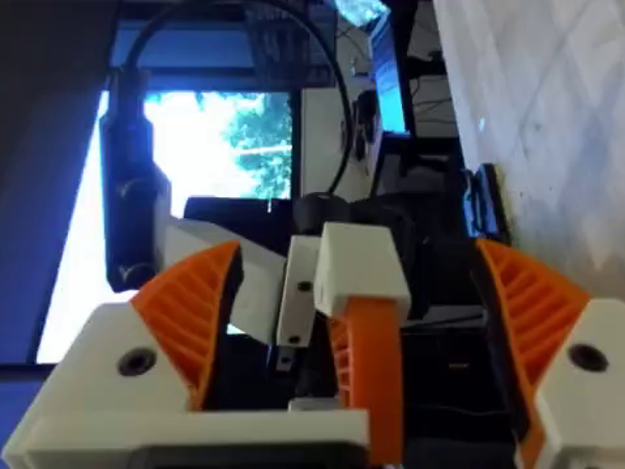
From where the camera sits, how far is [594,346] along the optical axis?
0.107m

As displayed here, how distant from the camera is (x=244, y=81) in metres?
2.476

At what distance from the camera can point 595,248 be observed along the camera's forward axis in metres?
0.275

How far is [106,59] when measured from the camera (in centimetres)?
259.6

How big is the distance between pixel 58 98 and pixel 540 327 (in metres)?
2.826

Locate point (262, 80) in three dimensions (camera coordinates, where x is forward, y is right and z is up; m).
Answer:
(1.879, -0.192, 0.604)

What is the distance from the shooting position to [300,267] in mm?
257

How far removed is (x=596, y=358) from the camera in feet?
0.346

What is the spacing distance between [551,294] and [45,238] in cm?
244.4

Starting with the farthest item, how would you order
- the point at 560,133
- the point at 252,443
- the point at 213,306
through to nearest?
the point at 560,133
the point at 213,306
the point at 252,443

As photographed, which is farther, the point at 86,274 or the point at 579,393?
the point at 86,274

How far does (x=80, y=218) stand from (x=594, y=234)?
7.724ft

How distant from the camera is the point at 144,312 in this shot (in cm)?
13.3

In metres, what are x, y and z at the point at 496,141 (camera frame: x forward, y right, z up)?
(0.417, 0.165, 0.084)

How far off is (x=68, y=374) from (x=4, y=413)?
222.8cm

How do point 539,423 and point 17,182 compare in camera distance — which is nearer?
point 539,423

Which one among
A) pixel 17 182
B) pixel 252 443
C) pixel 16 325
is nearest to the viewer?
pixel 252 443

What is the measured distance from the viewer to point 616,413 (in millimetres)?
91

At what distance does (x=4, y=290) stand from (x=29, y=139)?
0.759 m

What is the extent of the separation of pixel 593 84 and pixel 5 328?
2341 mm

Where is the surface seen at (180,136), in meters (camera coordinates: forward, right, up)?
(2.555, -0.686, 0.515)

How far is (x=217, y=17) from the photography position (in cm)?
248.6

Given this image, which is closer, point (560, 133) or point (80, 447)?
point (80, 447)
